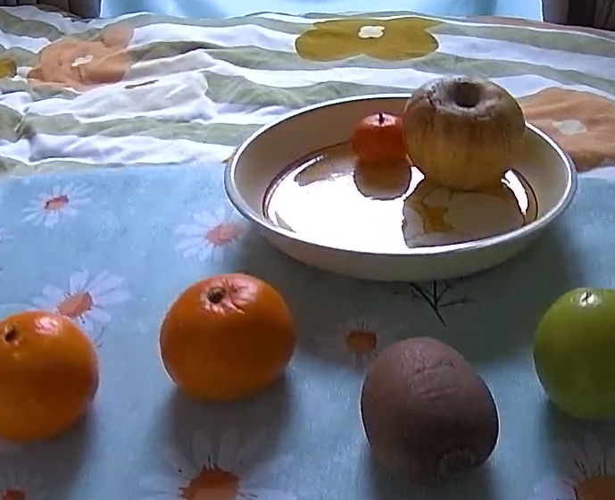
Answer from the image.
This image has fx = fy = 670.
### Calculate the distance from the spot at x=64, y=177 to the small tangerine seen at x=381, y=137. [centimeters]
24.1

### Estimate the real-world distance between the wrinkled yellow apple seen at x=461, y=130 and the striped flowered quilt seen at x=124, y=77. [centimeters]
99.2

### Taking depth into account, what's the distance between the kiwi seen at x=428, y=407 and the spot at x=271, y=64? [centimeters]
99.8

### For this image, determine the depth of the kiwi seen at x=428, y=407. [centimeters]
22.7

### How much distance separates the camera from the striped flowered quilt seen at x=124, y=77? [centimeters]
121.3

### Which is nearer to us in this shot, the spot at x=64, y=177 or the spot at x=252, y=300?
spot at x=252, y=300

